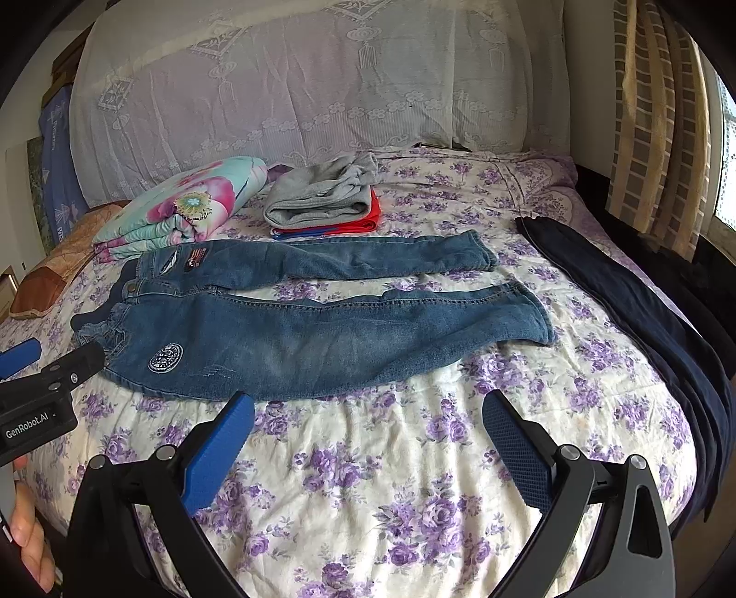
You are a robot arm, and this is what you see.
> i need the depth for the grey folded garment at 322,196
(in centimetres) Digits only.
50.1
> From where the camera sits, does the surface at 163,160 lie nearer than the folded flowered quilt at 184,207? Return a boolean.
false
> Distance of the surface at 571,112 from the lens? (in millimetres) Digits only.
580
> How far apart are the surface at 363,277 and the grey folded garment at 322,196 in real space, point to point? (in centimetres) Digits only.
21.5
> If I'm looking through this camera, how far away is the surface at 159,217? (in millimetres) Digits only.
471
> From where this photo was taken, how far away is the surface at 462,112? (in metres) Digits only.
0.632
